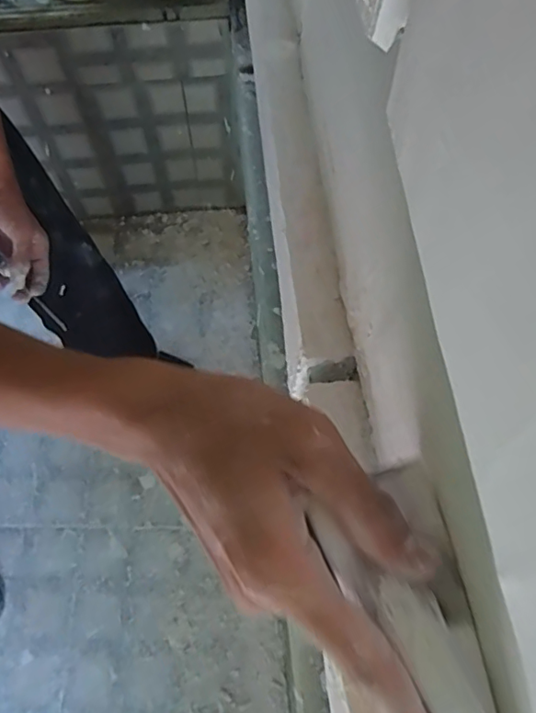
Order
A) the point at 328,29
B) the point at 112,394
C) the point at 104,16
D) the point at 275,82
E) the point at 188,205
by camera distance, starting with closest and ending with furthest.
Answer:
the point at 112,394
the point at 328,29
the point at 275,82
the point at 104,16
the point at 188,205

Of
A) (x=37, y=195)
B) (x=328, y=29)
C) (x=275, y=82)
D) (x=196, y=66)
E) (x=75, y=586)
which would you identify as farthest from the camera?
(x=75, y=586)

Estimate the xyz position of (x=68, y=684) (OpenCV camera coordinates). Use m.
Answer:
(-0.351, 0.574, 0.966)

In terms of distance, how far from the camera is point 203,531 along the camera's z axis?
8.32 inches

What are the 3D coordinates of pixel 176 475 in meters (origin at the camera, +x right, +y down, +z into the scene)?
(-0.037, 0.047, 0.215)

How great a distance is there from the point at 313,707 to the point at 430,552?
1.257ft

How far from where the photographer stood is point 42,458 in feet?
3.60

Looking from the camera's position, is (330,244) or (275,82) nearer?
(330,244)

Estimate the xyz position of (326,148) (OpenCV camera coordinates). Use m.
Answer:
(0.039, -0.139, 0.345)

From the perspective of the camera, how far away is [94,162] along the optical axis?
1107 mm

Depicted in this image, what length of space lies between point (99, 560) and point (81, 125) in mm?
852

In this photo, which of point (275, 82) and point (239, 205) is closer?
point (275, 82)

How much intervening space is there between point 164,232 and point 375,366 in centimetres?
111.5

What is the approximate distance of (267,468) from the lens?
0.635ft

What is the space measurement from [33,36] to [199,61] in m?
0.28

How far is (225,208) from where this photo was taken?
51.97 inches

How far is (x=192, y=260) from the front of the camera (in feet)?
4.21

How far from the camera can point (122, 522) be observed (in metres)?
1.07

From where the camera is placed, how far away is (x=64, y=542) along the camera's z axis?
1052 mm

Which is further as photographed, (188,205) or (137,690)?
(188,205)

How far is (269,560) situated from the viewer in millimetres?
183

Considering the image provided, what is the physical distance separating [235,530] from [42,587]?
39.38 inches

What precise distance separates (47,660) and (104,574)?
162mm
